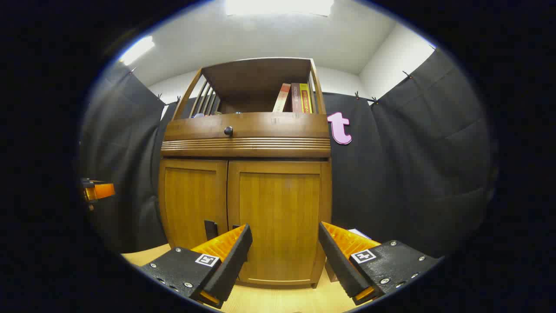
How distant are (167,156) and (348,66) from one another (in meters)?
2.888

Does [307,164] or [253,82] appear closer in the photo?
[307,164]

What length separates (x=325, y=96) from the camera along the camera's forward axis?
1106 millimetres

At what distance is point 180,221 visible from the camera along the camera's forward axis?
31.2 centimetres

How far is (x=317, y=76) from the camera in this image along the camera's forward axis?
50.2 centimetres

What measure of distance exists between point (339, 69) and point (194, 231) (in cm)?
303.0

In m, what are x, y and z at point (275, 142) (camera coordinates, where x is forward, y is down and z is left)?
(0.370, -0.053, 0.011)

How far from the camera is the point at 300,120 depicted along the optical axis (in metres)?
0.396

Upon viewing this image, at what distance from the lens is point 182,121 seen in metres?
0.382

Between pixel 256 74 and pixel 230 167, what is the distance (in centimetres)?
65.9

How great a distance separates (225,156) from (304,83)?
67.3 cm

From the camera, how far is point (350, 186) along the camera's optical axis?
90.7cm

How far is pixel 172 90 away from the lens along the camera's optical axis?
4.040 ft

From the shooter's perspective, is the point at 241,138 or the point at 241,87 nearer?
the point at 241,138

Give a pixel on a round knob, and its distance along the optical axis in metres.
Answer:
(228, 130), 0.358 metres

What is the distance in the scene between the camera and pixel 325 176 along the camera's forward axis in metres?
0.348

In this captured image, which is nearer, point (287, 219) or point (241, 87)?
point (287, 219)

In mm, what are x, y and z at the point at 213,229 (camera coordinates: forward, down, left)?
(298, 210, 175)
